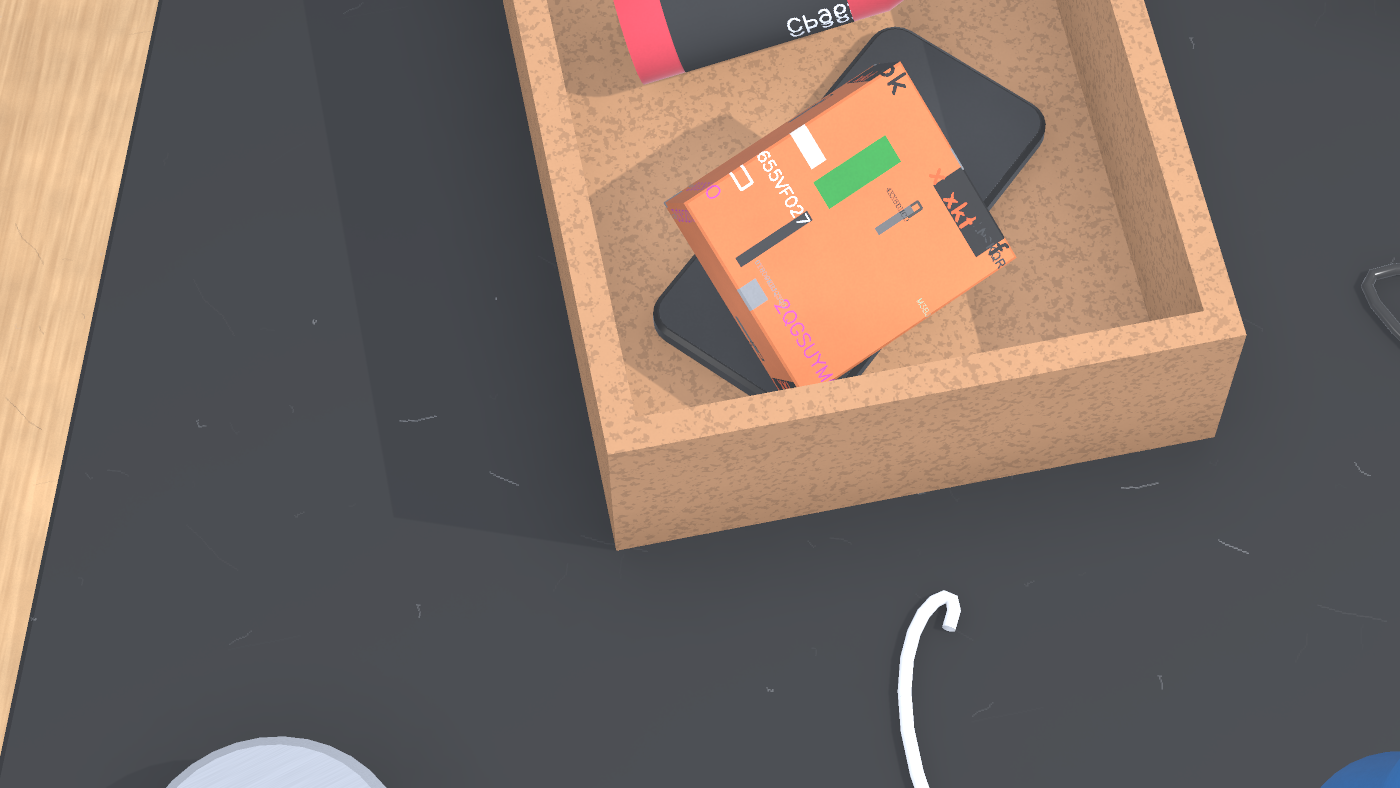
- Depth estimate for the box at (841, 229), please.
- Approximately 40.8 in.
- Estimate the camera's range to the surface at (24, 325).
- I'd say 79.8 in.
- distance from camera to the surface at (1013, 186)?
- Approximately 43.5 in.
- What distance is the surface at (810, 184) from the camera at?
- Looks like 40.7 in.
- What is the depth value of the surface at (430, 435)?
- I'd estimate 42.2 in.
